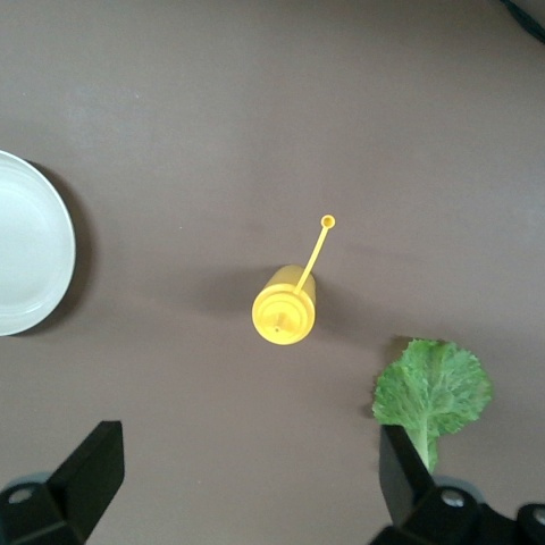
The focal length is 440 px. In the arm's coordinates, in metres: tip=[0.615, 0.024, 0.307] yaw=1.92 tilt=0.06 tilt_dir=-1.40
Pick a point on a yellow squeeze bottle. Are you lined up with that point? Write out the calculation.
Yellow squeeze bottle: pixel (283, 307)
Spot straight below the gripper: (280, 334)
Offset right in the image ≈ 0.002 m
Offset up in the image ≈ 0.021 m
Image right, in the arm's axes = (cos(yaw), sin(yaw)) = (cos(1.92), sin(1.92)) = (-0.342, 0.940)
Image up, in the arm's axes = (-sin(yaw), cos(yaw)) = (-0.940, -0.342)
Move = offset right × image right + offset up × image up = 0.002 × (-0.342, 0.940) + 0.021 × (-0.940, -0.342) = (-0.020, -0.005) m
Target = tip + move = (0.615, 0.024) + (-0.020, -0.005) = (0.595, 0.019) m
Distance to move = √((-0.020)² + (-0.005)²) = 0.021 m
Lined up (within 0.02 m)? 0.021 ≥ 0.02, so no
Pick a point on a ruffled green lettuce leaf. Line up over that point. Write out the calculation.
Ruffled green lettuce leaf: pixel (430, 387)
Spot straight below the gripper: (280, 334)
Offset right in the image ≈ 0.146 m
Offset up in the image ≈ -0.089 m
Image right, in the arm's axes = (cos(yaw), sin(yaw)) = (cos(1.92), sin(1.92)) = (-0.342, 0.940)
Image up, in the arm's axes = (-sin(yaw), cos(yaw)) = (-0.940, -0.342)
Move = offset right × image right + offset up × image up = 0.146 × (-0.342, 0.940) + (-0.089) × (-0.940, -0.342) = (0.034, 0.168) m
Target = tip + move = (0.615, 0.024) + (0.034, 0.168) = (0.649, 0.192) m
Distance to move = √(0.034² + 0.168²) = 0.171 m
Lined up to begin with (within 0.02 m)? 0.171 ≥ 0.02, so no
